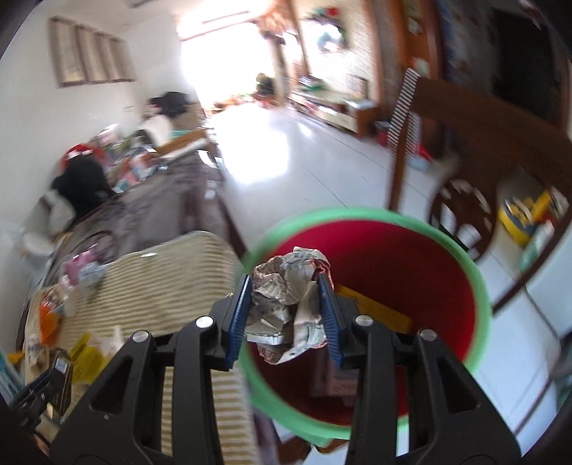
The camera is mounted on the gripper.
[request] Let me check the distance from the crumpled newspaper ball at (286, 286) to the bin at (411, 250).
[reply] 192 millimeters.
[request] Estimate the distance from the camera to the crumpled newspaper ball at (286, 286).
[reply] 120 millimeters.
[request] Tell me by how much the spot at pixel (403, 67) is farther from the camera than the yellow scrap at (379, 311).
[reply] 1103 millimeters.
[request] The spot at pixel (291, 344) nearer to the lens than the bin at (411, 250)? Yes or no?
[reply] Yes.
